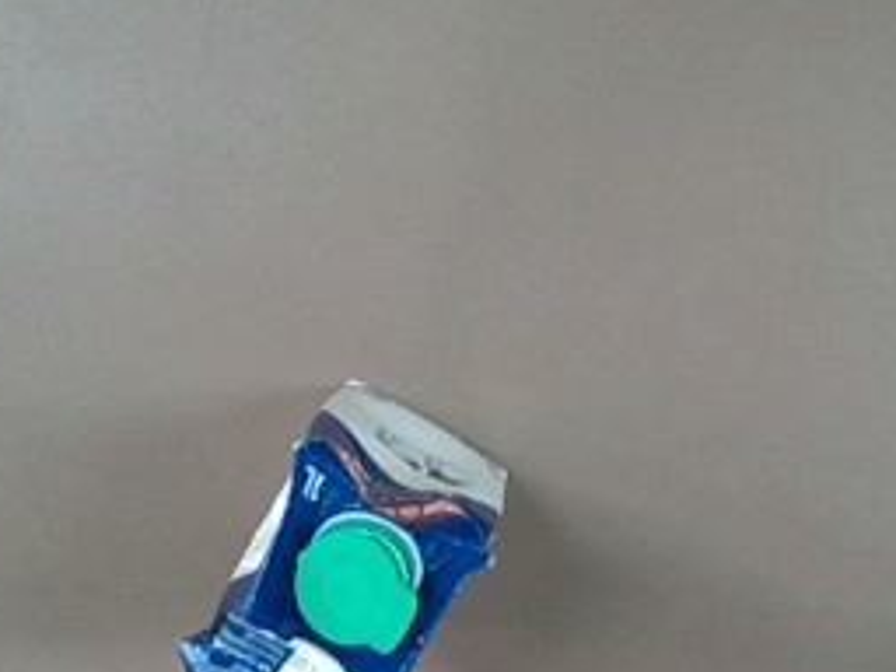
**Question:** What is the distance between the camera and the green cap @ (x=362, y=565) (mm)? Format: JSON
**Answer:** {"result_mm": 355}

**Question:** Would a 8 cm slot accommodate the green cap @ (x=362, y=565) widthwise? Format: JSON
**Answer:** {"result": true}

